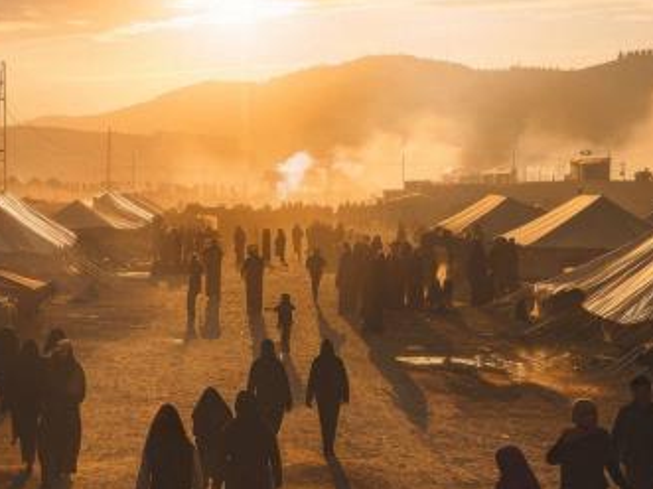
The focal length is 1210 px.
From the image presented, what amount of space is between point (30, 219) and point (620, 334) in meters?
18.8

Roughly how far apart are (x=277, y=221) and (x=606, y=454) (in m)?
62.7

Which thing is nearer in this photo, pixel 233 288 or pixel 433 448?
pixel 433 448

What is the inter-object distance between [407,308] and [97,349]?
10.2 m

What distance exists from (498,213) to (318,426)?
3031cm

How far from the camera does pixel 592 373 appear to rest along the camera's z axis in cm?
2168

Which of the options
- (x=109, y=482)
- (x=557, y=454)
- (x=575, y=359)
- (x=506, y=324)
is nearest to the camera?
(x=557, y=454)

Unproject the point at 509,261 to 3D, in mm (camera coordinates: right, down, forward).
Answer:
(5042, 477, 34214)

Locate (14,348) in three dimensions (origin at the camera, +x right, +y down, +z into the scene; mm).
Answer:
(-3868, 1286, 14785)

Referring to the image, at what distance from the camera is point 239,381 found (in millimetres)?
19881

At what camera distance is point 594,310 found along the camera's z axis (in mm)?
24495

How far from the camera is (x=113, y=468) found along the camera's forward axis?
13.6 meters

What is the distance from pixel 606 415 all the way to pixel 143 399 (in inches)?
269

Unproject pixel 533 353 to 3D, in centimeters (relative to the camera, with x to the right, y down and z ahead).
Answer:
(406, 217, 2436)

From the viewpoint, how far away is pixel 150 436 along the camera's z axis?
8.87 meters

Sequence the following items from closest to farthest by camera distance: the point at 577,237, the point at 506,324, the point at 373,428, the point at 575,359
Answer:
1. the point at 373,428
2. the point at 575,359
3. the point at 506,324
4. the point at 577,237

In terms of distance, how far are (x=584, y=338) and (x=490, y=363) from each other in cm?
348

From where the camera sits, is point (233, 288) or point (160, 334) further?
point (233, 288)

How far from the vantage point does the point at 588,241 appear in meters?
36.3

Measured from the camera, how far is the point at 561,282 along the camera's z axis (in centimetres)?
2844

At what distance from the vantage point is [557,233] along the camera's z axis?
36747 millimetres

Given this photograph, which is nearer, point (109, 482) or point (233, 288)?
point (109, 482)

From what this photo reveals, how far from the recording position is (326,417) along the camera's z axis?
14194mm
